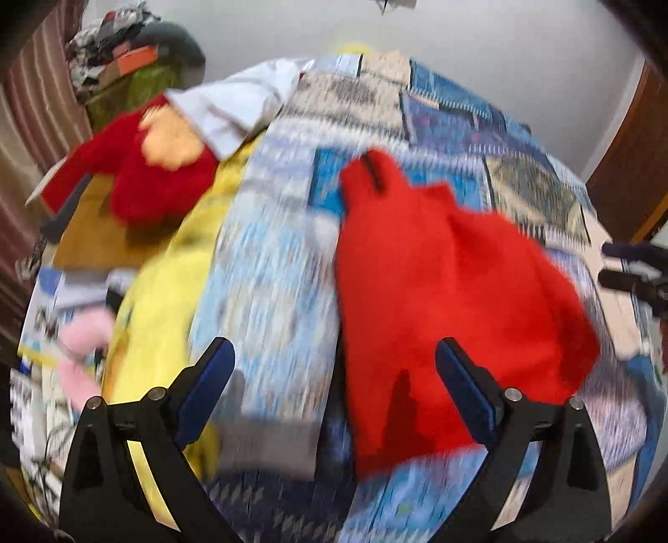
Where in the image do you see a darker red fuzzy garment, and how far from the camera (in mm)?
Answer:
x=155, y=176, 267 mm
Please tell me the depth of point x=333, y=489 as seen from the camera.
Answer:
151 mm
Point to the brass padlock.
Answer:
can't see any brass padlock
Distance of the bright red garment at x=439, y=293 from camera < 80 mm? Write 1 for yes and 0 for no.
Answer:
0
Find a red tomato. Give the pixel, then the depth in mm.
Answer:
can't see any red tomato
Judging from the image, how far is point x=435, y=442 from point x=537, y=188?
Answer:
409 mm
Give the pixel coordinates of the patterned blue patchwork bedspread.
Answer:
x=272, y=272
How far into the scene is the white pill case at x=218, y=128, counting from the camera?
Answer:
not in view
